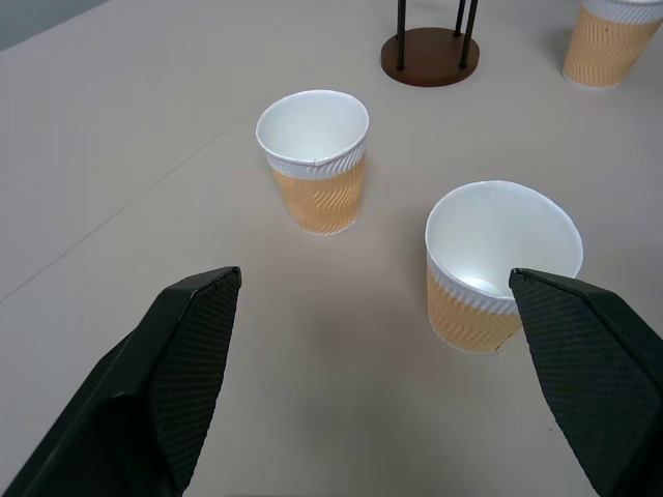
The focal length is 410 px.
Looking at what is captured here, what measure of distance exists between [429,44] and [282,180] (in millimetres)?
289

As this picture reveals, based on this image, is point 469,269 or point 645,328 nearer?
point 645,328

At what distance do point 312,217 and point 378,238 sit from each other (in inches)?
2.11

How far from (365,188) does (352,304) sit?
10.8 centimetres

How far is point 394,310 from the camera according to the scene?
10.80 inches

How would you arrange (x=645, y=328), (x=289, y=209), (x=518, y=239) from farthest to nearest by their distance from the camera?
(x=289, y=209), (x=518, y=239), (x=645, y=328)

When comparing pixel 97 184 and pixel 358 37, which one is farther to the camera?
pixel 358 37

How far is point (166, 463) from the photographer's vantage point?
0.07m

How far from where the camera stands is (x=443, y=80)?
40.7 cm

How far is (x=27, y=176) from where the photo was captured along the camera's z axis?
38.5cm

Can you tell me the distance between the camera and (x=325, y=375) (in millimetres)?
251

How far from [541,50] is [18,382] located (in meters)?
0.55

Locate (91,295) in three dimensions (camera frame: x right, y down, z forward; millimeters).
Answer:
(-179, 34, 303)

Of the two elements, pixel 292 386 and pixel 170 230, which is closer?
pixel 292 386

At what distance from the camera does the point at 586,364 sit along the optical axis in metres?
0.07

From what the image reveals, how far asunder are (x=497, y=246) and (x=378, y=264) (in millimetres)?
88

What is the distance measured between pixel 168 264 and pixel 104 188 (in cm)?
11.7

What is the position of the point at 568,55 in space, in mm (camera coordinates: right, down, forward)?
(227, -187, 387)

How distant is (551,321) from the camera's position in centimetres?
8.5

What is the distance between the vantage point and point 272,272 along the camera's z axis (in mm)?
300

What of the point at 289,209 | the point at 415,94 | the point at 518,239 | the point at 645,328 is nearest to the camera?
the point at 645,328

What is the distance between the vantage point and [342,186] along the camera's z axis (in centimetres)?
27.0

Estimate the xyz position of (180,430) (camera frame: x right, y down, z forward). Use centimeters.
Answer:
(-2.5, 3.0, 6.8)
